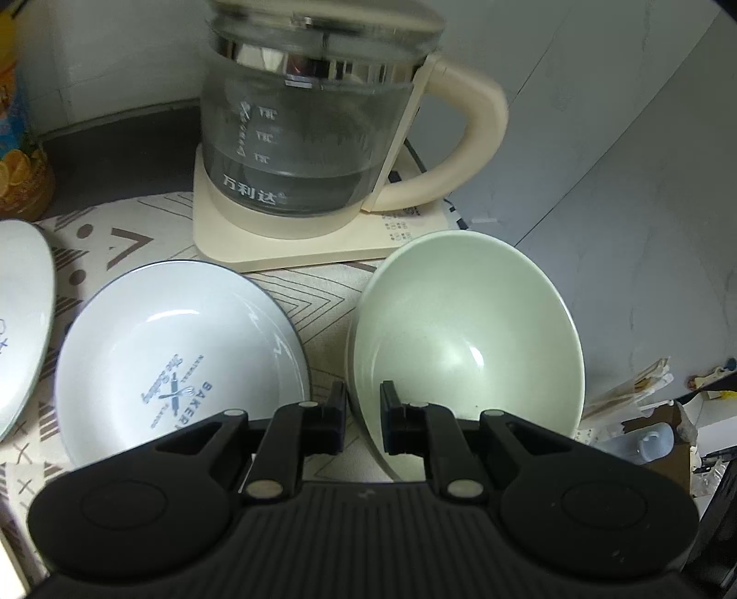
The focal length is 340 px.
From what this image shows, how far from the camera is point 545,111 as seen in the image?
45.0 cm

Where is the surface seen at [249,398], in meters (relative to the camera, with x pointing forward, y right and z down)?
(0.215, -0.077, 0.061)

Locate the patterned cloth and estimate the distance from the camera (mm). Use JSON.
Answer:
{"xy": [300, 295], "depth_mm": 261}

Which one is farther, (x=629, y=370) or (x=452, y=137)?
(x=629, y=370)

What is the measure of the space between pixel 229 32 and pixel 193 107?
19.2 cm

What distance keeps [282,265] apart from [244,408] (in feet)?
0.36

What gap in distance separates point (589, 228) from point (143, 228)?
2.917ft

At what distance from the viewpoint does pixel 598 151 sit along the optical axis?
1.944 feet

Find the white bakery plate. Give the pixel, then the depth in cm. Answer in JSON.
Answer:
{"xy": [180, 360], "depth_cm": 21.0}

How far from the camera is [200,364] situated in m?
0.21

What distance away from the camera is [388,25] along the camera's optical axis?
0.400 ft

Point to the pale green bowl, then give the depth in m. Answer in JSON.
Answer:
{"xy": [465, 341], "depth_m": 0.214}

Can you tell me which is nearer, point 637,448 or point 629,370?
point 637,448

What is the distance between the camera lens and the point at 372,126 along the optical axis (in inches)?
7.28

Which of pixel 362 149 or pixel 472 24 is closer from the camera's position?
pixel 362 149

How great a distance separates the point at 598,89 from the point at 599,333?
585 mm

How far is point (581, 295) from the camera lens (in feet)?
2.52

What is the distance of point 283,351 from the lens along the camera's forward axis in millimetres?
215

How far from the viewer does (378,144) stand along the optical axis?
0.20m

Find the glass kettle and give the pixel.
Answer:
(313, 134)

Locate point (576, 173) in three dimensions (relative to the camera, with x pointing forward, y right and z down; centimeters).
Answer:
(66.0, 50.6, -31.8)
